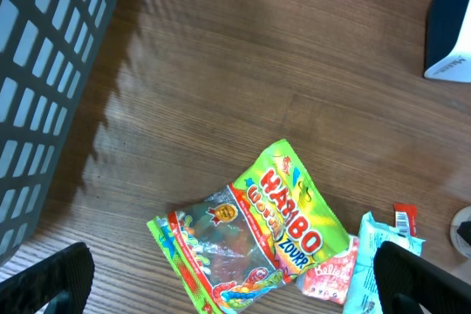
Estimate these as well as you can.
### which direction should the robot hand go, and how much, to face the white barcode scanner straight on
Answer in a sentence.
The offset is 9.9 in right and 2.7 in up.

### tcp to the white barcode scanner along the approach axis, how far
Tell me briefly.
About 10.3 in, forward only.

